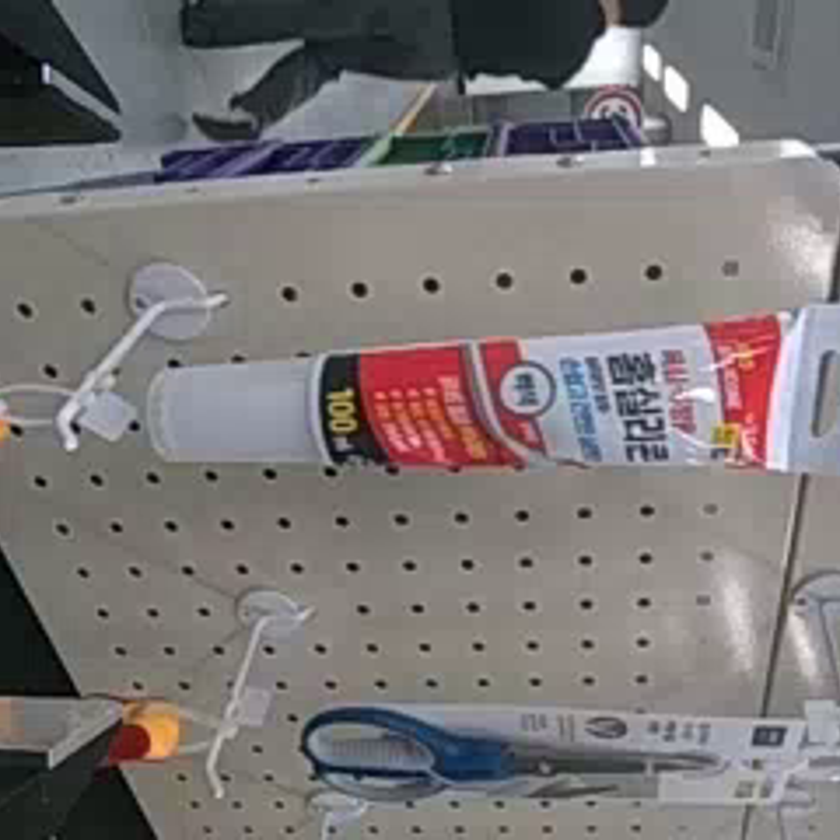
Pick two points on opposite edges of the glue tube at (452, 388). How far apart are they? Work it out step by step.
Physical span ≈ 19.5 cm
Edges: (152, 388), (820, 388)
Span in the image = 820 − 152 = 668 px
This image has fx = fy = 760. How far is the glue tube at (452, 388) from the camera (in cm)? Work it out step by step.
Depth = focal length × physical span / span in the image = 760 × 19.5 / 668 = 22.2 cm
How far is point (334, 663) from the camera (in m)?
0.418
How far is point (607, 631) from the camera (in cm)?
39.5
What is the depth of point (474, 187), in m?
0.281
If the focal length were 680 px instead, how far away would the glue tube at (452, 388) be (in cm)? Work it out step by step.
Depth = focal length × physical span / span in the image = 680 × 19.5 / 668 = 19.9 cm
